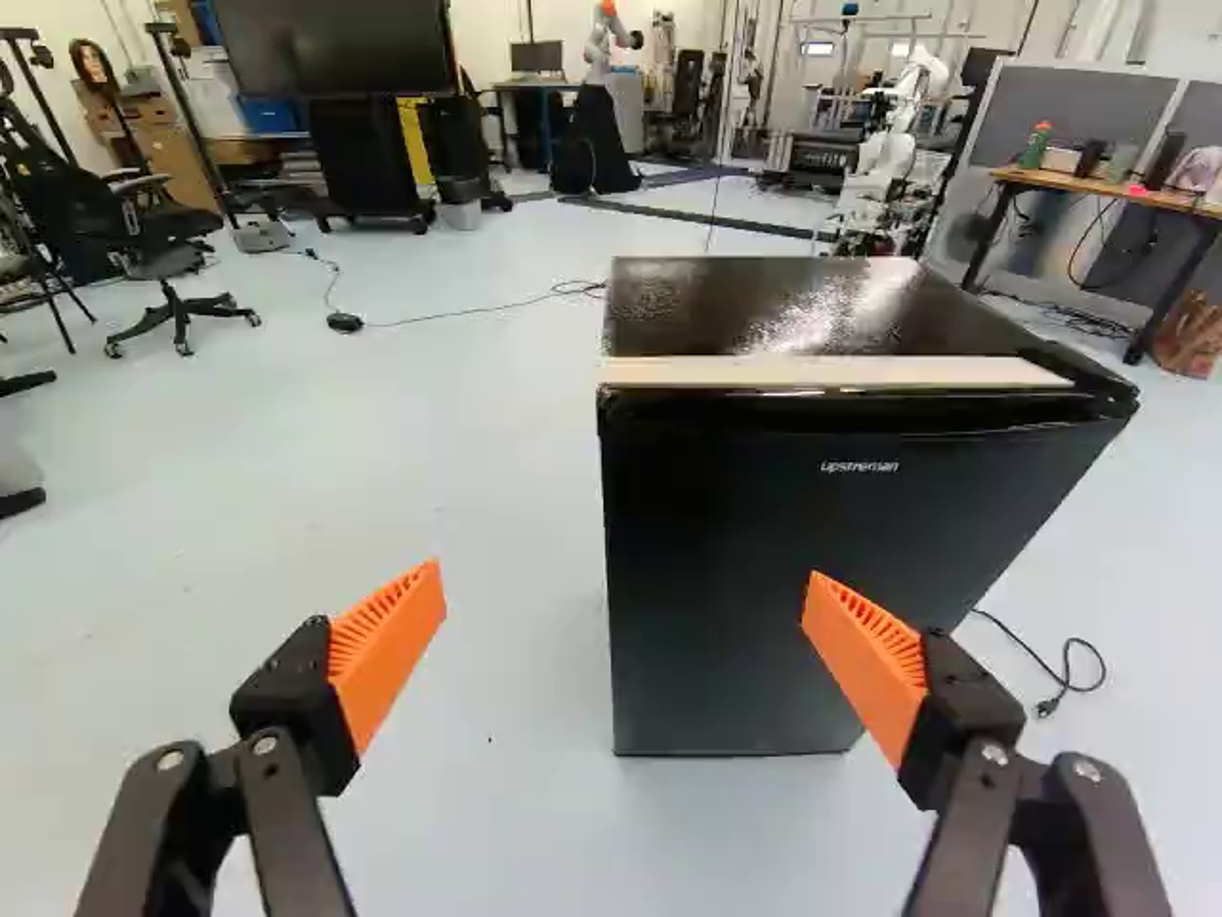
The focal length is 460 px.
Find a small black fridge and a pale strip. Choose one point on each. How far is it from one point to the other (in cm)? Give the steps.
Small black fridge: at (764, 516), depth ≈ 45.1 cm
Pale strip: at (833, 373), depth ≈ 41.0 cm
Offset across the image ≈ 14.1 cm
Depth offset = 45.1 - 41.0 = 4.1 cm
Distance = sqrt(offset across the image^2 + depth offset^2) = sqrt(14.1^2 + 4.1^2) = 14.7 cm
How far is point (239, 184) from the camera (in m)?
4.286
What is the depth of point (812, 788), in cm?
82.0
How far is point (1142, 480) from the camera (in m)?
1.515
